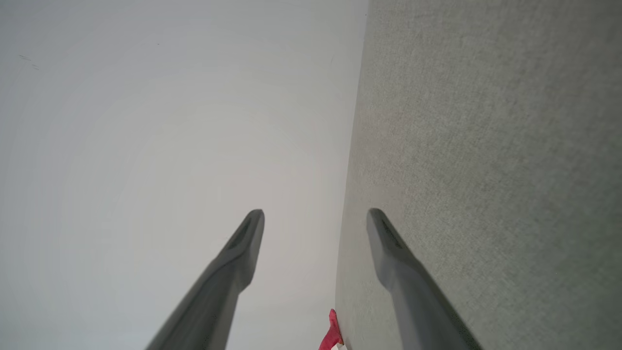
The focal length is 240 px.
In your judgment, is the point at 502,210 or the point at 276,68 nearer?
the point at 502,210

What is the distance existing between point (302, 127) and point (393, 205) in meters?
0.373

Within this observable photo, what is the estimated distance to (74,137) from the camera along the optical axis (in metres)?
0.509

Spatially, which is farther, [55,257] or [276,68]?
[55,257]

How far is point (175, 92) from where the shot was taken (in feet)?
1.651

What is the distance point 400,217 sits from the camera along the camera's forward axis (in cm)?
23.4

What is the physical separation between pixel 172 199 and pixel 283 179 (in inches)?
10.86

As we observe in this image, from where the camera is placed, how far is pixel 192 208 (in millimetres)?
606

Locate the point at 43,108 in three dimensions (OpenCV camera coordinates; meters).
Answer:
(-0.552, -0.137, 0.472)

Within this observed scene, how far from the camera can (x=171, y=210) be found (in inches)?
23.85

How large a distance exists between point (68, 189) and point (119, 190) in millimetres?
113

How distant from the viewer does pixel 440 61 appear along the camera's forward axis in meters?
0.163

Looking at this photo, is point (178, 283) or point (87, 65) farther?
point (178, 283)

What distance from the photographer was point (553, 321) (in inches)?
4.27

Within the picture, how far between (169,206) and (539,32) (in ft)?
2.265

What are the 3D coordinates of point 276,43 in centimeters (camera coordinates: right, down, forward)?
(-6.8, -26.7, 49.0)

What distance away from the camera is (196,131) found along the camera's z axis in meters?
0.541
